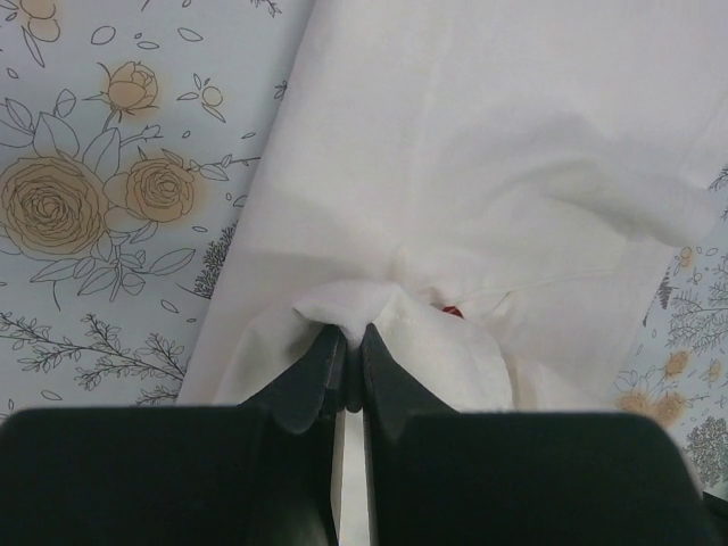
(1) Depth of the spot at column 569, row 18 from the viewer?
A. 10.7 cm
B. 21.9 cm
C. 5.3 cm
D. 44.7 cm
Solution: B
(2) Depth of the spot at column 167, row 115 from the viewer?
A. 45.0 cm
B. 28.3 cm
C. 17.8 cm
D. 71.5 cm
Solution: C
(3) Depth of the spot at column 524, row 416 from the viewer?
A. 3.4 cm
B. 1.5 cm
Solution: A
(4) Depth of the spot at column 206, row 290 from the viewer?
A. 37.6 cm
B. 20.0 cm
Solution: B
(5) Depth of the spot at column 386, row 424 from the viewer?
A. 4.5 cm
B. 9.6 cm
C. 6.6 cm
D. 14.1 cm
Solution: C
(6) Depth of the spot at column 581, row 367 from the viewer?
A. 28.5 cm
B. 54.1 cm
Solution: A
